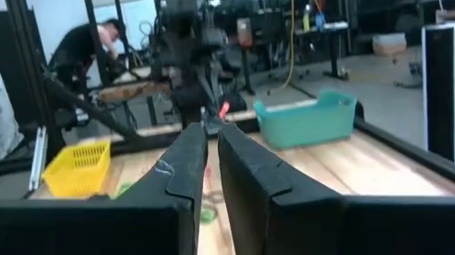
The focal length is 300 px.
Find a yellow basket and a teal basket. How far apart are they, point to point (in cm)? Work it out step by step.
Yellow basket: pixel (74, 175), depth ≈ 57.9 cm
Teal basket: pixel (318, 122), depth ≈ 62.2 cm
Gap in the image plane ≈ 50.0 cm
Depth gap = 62.2 - 57.9 = 4.3 cm
Distance = √(gap in the image plane² + depth gap²) = √(50.0² + 4.3²) = 50.2 cm
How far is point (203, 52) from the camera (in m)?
0.556
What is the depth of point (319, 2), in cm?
374.4
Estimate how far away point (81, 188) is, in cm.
58.8
